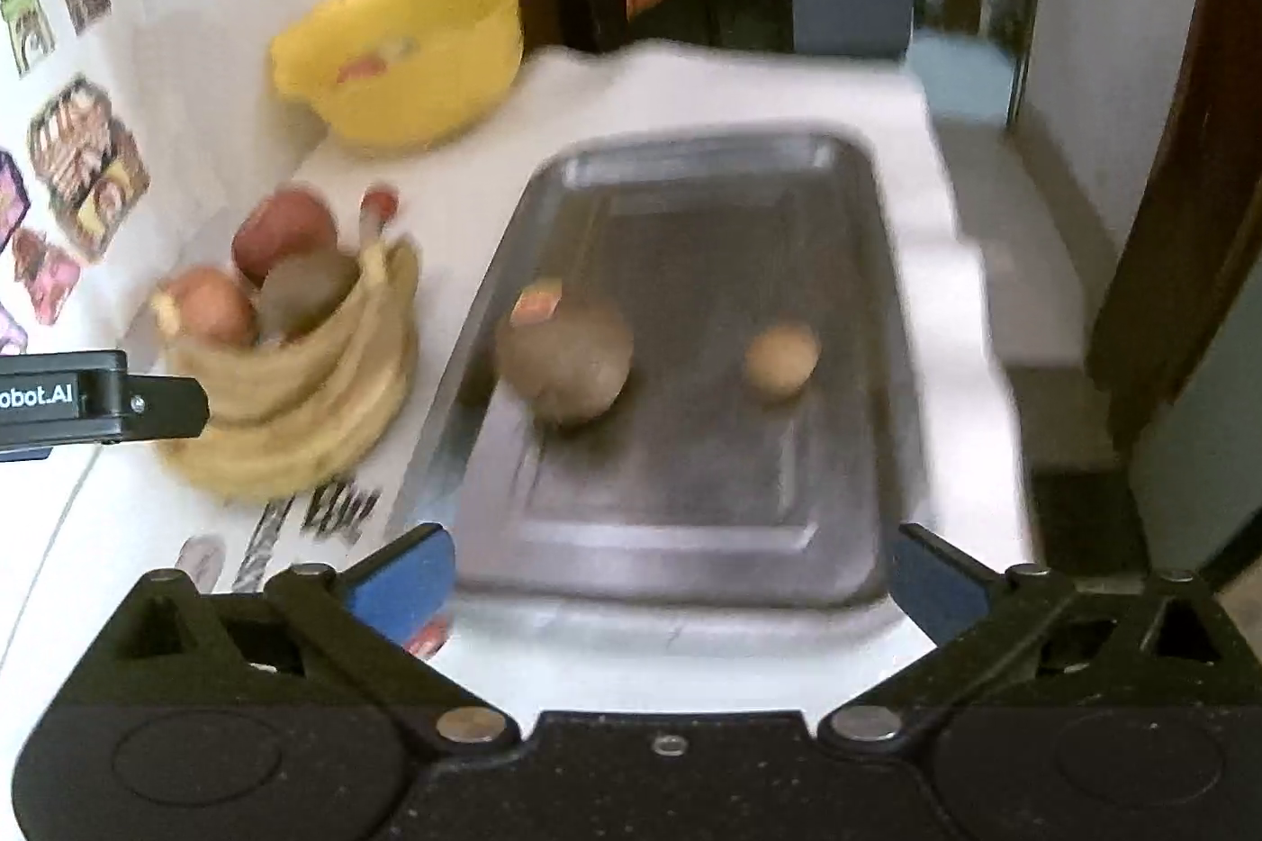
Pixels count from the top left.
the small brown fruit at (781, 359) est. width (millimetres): 28
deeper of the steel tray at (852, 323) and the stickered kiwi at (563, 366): steel tray
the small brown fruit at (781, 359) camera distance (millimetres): 265
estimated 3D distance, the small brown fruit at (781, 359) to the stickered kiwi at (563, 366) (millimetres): 86
